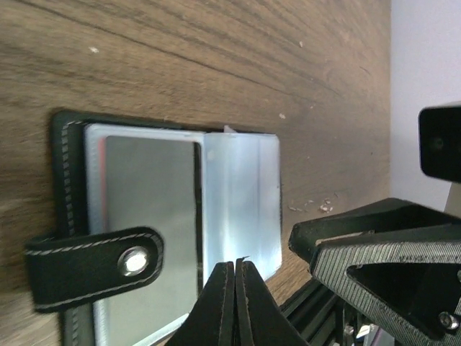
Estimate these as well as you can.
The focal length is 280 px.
need width of the strap near 74,272
Measure in mm. A rough figure will do.

20 mm

distance from camera to the strap near 74,272?
[a] 85 mm [b] 60 mm

a

